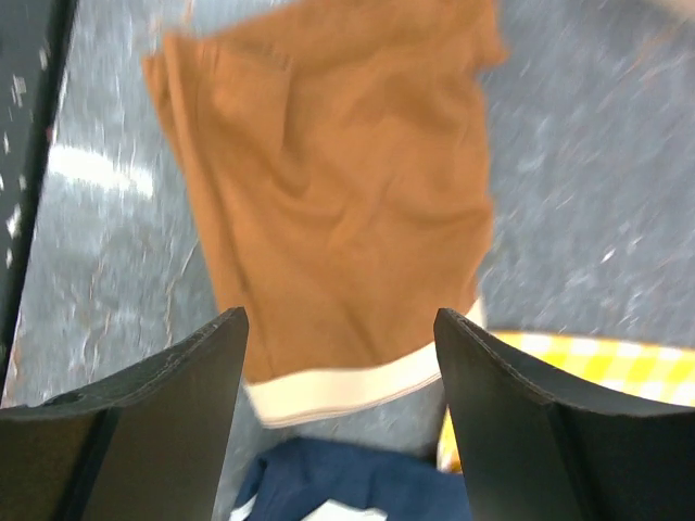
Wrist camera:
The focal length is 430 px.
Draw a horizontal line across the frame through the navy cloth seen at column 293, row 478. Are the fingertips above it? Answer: Yes
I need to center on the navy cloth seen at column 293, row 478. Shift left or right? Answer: Left
